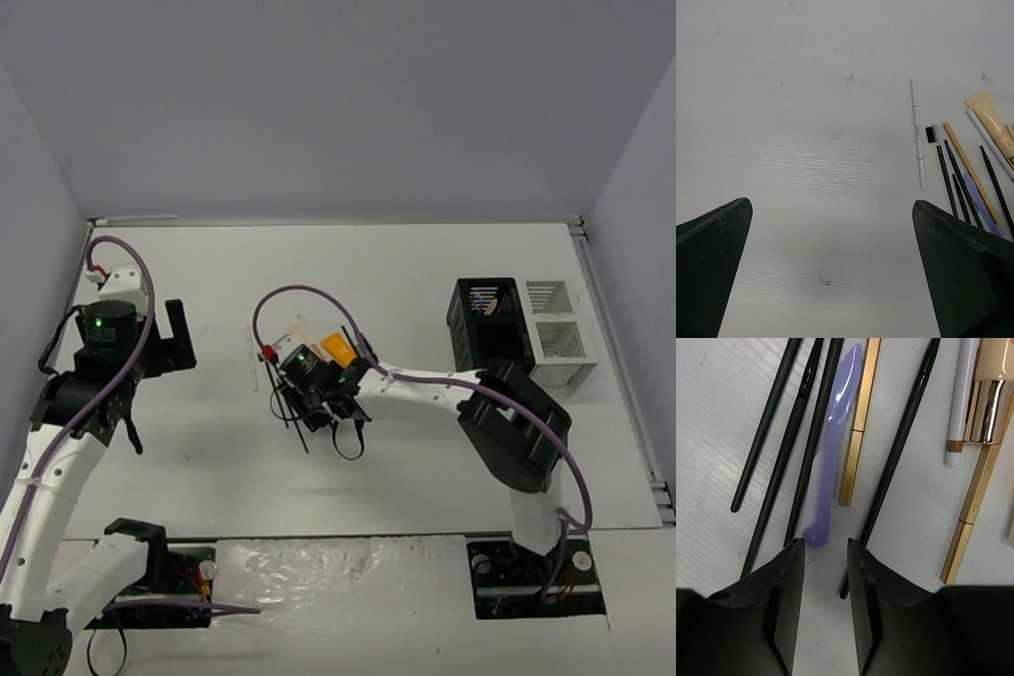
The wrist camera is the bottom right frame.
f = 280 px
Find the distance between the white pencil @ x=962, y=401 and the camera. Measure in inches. Around 5.4in.
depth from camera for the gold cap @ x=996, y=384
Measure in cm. Close to 12.7cm.
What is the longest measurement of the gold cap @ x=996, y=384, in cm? Roughly 2.8cm at its longest.
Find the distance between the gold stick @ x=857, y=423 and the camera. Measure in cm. About 13.8cm from the camera.
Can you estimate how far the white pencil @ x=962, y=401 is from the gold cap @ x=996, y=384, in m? Roughly 0.016m.
